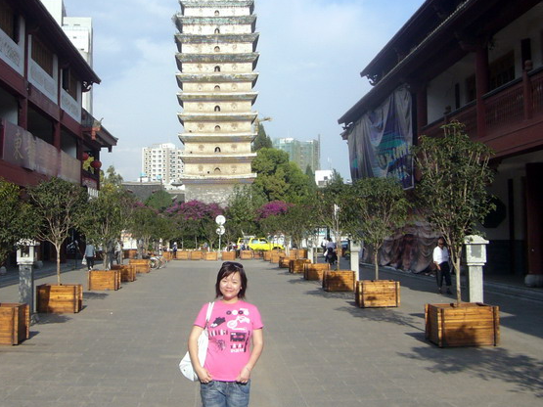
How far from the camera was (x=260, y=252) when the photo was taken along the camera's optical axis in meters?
51.1

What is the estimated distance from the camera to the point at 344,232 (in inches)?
806

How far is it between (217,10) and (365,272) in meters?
38.1

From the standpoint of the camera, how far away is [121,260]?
1159 inches

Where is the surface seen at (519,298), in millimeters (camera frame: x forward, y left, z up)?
(16617, -5699, -2193)

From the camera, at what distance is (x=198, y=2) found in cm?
6109

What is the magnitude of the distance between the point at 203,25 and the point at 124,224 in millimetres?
38611

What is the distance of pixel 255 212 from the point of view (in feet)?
179

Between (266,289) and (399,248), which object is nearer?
(266,289)

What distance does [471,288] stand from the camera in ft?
38.8

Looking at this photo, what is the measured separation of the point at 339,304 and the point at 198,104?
1798 inches

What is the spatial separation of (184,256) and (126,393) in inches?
1559

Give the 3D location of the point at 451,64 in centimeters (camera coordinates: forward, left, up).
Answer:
(2178, -552, 430)

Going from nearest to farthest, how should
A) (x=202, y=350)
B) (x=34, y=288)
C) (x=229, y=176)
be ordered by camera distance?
(x=202, y=350) → (x=34, y=288) → (x=229, y=176)

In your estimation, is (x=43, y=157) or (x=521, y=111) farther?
(x=43, y=157)

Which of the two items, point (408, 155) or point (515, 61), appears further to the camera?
point (408, 155)

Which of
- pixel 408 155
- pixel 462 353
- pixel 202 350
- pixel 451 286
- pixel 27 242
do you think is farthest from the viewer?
pixel 408 155

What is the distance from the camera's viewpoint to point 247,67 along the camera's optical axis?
60.6m

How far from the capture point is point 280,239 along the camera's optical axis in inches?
2260

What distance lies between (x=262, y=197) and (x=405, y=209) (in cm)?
4400

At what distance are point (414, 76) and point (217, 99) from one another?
36.5m

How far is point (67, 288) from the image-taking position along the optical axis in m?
14.6

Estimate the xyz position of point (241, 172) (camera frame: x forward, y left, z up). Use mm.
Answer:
(60022, 2643, 2670)
